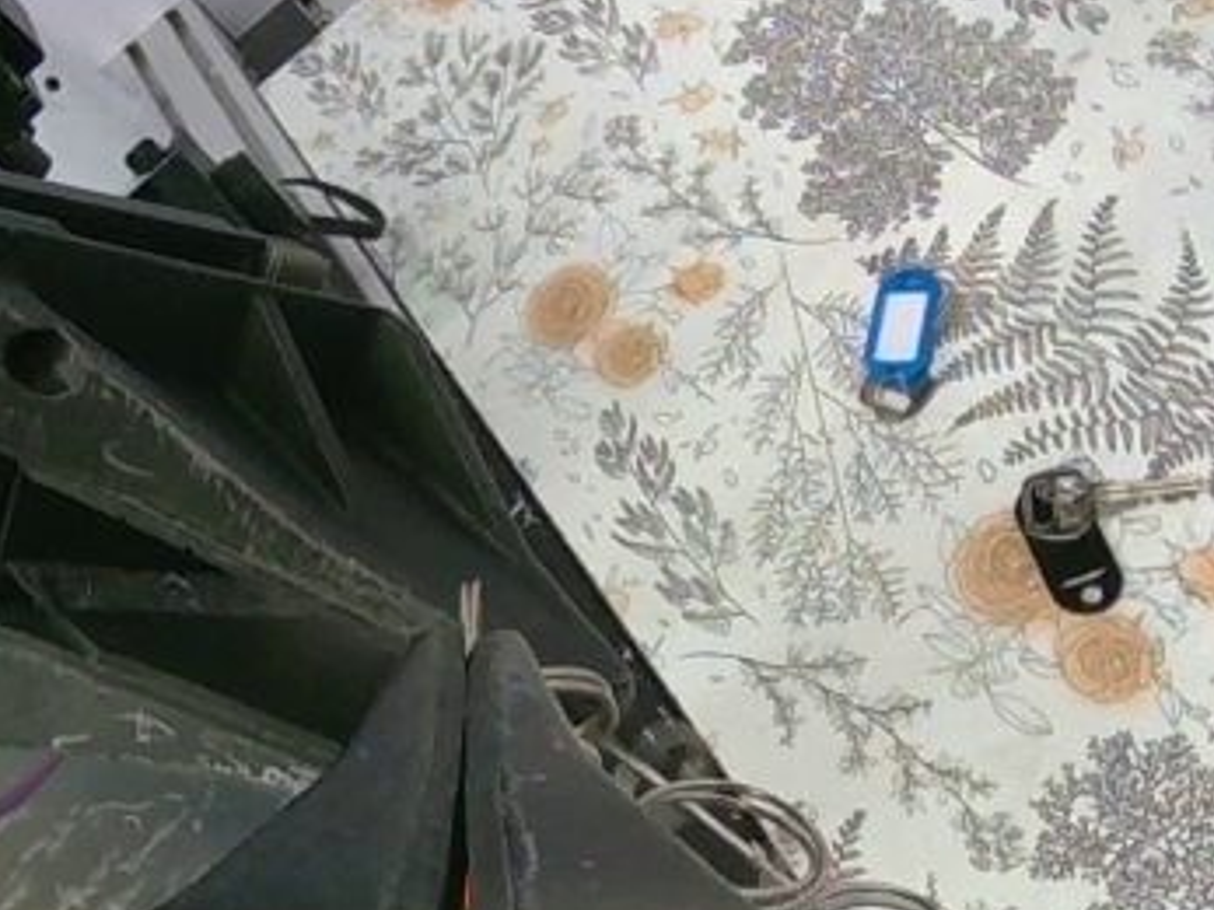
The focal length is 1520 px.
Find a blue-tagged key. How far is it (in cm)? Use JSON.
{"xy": [911, 295], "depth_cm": 53.4}
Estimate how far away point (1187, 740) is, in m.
0.432
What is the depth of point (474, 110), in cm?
69.7
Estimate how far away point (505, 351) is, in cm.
62.3
